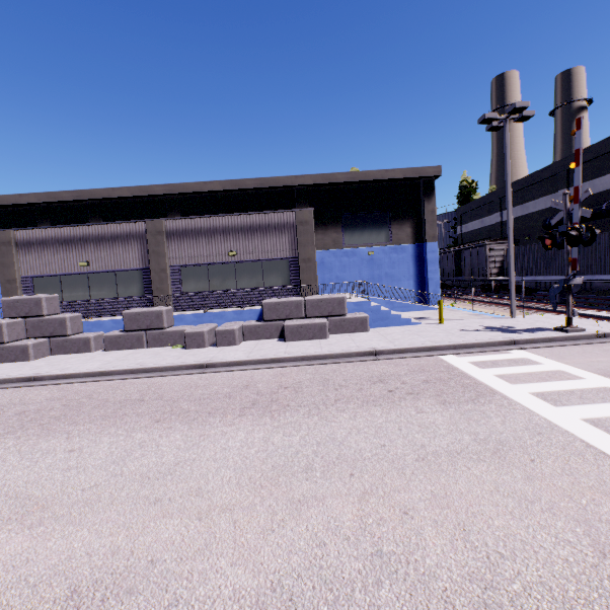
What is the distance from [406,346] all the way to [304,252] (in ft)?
26.7

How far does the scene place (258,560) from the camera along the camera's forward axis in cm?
351

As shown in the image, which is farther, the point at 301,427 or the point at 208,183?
the point at 208,183

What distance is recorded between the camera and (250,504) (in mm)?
4412

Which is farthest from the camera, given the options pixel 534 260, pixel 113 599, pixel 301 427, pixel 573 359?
pixel 534 260

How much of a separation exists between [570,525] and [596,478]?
3.88ft

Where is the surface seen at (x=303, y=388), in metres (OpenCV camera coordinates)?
(-0.03, 2.25, 8.85)

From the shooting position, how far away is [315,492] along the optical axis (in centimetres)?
452

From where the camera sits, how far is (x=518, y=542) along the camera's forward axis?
11.3ft

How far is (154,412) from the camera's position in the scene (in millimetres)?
7960

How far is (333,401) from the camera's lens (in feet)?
25.4

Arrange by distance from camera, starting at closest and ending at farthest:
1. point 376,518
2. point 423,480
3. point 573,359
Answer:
point 376,518 < point 423,480 < point 573,359

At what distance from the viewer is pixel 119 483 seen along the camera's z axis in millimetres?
5141

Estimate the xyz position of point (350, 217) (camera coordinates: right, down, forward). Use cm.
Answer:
(365, -707, 2581)

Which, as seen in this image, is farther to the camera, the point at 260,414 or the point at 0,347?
the point at 0,347

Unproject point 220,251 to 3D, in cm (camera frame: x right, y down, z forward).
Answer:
(-459, -292, 1774)

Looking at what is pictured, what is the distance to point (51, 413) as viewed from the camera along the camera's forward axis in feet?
27.8

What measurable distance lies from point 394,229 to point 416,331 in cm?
1368

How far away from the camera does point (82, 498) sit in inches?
192

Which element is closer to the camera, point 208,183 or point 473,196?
point 208,183

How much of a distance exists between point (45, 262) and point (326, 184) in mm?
18718

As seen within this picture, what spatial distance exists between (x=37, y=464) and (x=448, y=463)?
7.01 m

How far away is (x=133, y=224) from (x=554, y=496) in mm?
19594
